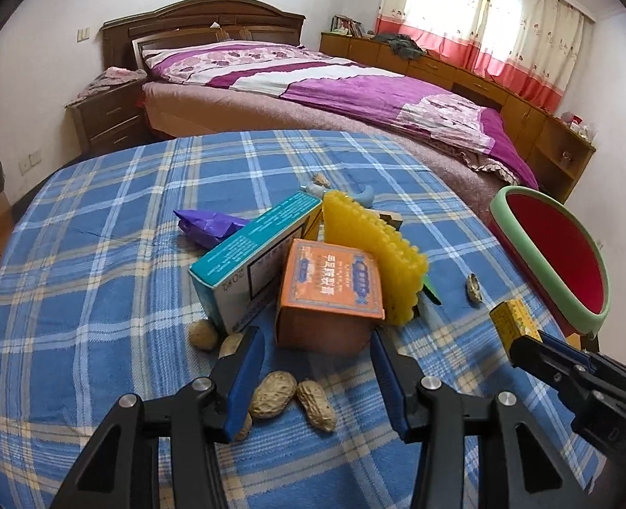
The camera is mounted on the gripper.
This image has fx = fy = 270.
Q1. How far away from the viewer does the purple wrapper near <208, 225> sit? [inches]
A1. 6.9 inches

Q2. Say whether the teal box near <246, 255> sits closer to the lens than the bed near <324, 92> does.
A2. Yes

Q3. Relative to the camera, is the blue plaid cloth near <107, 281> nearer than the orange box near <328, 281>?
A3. No

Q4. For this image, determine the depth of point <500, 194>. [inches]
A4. 11.0 inches

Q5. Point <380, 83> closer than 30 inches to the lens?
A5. No

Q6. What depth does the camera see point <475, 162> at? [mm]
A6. 612 millimetres

